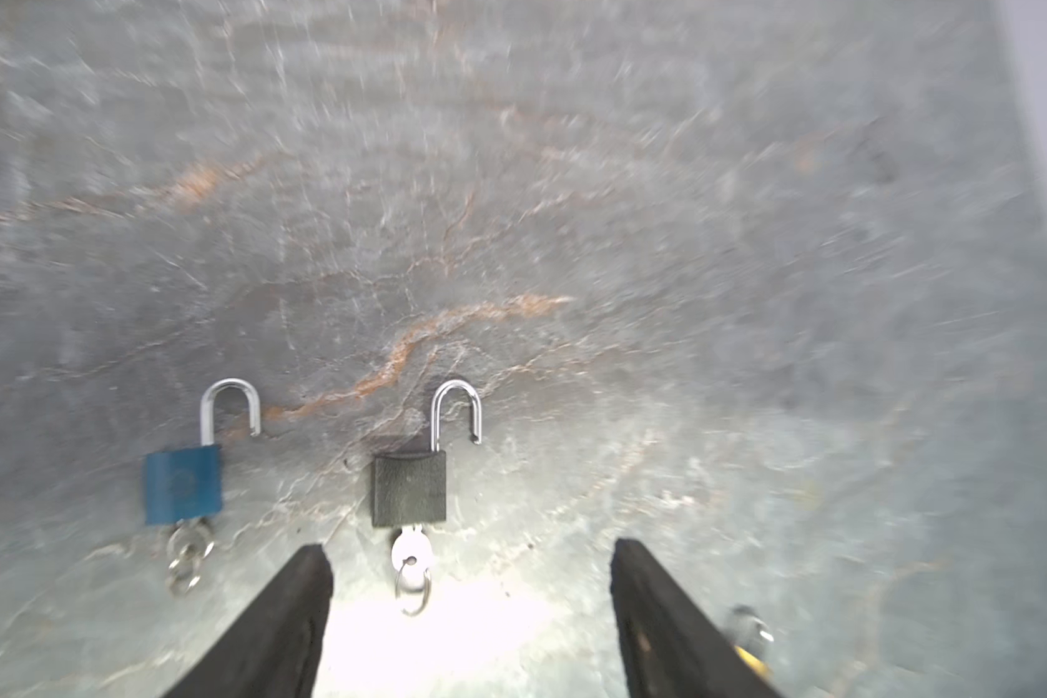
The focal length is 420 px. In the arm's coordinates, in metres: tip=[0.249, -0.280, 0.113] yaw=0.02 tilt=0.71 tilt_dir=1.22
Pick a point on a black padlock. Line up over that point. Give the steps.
Black padlock: at (409, 487)
Spot straight below the gripper: (394, 500)
Error right in the image ≈ 0.006 m
Error up in the image ≈ 0.005 m
Image right, in the arm's axes = (cos(yaw), sin(yaw)) = (cos(0.02), sin(0.02)) = (1.000, 0.020)
Image up, in the arm's axes = (-sin(yaw), cos(yaw)) = (-0.020, 1.000)
Move = error right × image right + error up × image up = 0.006 × (1.000, 0.020) + 0.005 × (-0.020, 1.000) = (0.006, 0.005) m
Target = tip + move = (0.249, -0.280) + (0.006, 0.005) = (0.255, -0.275) m
Distance to move = √(0.006² + 0.005²) = 0.008 m
Lined up before moving (within 0.02 m)? 0.008 < 0.02, so yes
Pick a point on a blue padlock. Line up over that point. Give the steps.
Blue padlock: at (183, 486)
Spot straight below the gripper: (394, 500)
Error right in the image ≈ -0.080 m
Error up in the image ≈ 0.009 m
Image right, in the arm's axes = (cos(yaw), sin(yaw)) = (cos(0.02), sin(0.02)) = (1.000, 0.020)
Image up, in the arm's axes = (-sin(yaw), cos(yaw)) = (-0.020, 1.000)
Move = error right × image right + error up × image up = -0.080 × (1.000, 0.020) + 0.009 × (-0.020, 1.000) = (-0.080, 0.007) m
Target = tip + move = (0.249, -0.280) + (-0.080, 0.007) = (0.169, -0.273) m
Distance to move = √((-0.080)² + 0.007²) = 0.080 m
Lined up before moving (within 0.02 m)? 0.080 ≥ 0.02, so no
